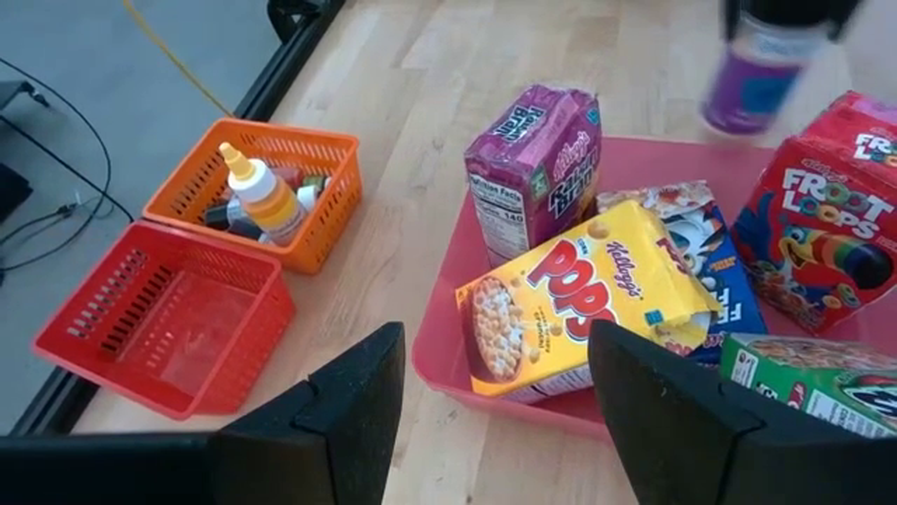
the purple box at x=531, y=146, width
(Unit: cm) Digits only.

8.0

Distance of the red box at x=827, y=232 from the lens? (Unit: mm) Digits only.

221

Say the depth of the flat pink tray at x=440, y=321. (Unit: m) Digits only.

0.273

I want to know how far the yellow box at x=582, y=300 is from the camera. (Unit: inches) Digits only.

9.2

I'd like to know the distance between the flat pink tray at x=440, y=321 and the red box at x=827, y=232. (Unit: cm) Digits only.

20.5

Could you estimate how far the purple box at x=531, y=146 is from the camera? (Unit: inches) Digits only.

9.1

